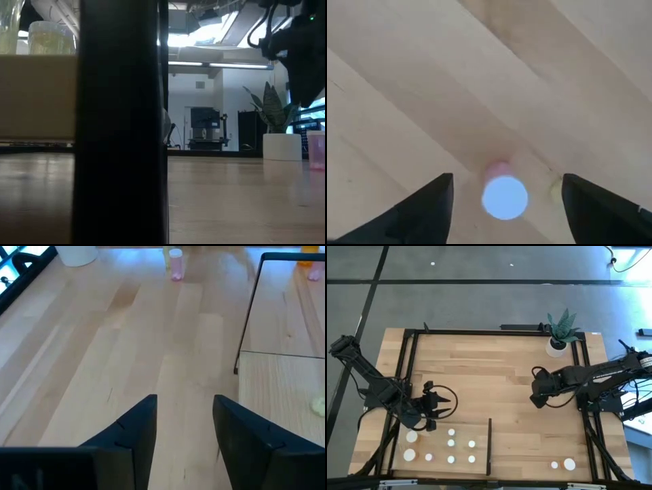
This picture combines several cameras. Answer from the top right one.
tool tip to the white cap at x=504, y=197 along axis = 37 millimetres
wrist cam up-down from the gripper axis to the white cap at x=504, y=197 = 29 millimetres down
